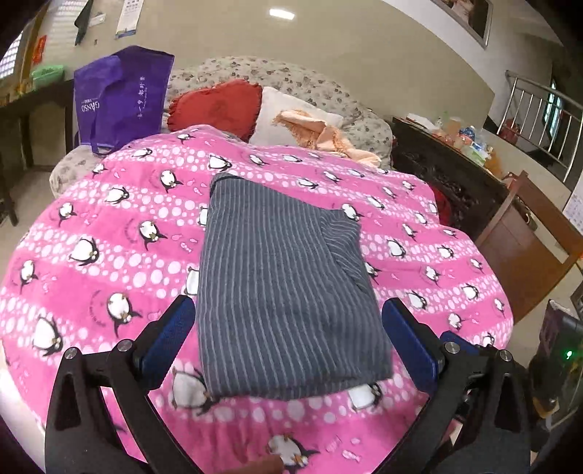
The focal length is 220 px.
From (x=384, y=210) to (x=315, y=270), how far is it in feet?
1.169

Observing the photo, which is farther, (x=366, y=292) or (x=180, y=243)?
(x=180, y=243)

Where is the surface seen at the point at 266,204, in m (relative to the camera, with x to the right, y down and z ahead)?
(-0.035, -0.055, 0.356)

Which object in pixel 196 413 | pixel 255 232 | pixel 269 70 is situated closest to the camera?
pixel 196 413

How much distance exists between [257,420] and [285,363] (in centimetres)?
7.7

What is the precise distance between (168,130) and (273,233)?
0.828 metres

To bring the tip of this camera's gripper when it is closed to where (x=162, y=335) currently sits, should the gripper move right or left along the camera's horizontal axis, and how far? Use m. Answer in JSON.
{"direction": "left", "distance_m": 0.051}

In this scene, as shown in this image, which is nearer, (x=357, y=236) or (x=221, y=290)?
(x=221, y=290)

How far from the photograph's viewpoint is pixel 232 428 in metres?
0.156

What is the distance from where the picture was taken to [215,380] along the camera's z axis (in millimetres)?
154

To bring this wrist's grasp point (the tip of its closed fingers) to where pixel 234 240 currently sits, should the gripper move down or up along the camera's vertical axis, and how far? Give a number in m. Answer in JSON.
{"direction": "up", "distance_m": 0.032}

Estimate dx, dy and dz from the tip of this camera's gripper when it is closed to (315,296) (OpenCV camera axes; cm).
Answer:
(2.9, 2.6, 10.0)

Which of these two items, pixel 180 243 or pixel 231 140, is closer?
pixel 180 243

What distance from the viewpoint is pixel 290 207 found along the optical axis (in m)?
0.357

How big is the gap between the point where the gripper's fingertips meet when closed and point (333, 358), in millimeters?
108

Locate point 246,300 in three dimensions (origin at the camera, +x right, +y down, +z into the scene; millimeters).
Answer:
(-42, 63, 218)

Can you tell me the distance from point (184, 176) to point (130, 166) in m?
0.131

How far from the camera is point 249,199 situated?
1.169 feet

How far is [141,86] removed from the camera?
18.23 inches

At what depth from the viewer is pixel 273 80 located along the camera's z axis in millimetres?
885

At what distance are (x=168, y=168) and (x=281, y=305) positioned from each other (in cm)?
36.4

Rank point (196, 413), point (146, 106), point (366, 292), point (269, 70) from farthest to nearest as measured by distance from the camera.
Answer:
point (269, 70) > point (146, 106) > point (366, 292) > point (196, 413)

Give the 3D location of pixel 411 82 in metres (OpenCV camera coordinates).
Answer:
(0.877, -1.108, 1.127)

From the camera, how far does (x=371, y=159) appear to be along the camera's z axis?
0.856 m

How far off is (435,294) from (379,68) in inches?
56.06

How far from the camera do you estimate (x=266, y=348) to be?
18.3 cm

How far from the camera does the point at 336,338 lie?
200 millimetres
